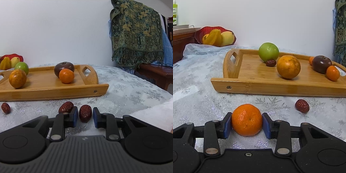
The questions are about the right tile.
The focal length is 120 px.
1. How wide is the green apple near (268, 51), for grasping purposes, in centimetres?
Around 6.0 centimetres across.
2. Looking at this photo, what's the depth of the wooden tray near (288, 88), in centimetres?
Looks like 21.0 centimetres.
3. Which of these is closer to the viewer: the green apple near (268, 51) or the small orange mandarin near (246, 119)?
The small orange mandarin is closer.
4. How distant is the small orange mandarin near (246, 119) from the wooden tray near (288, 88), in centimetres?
Somewhere around 10.9 centimetres.
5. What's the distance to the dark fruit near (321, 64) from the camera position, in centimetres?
Its depth is about 30.4 centimetres.
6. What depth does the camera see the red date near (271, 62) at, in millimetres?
Depth: 322 millimetres.
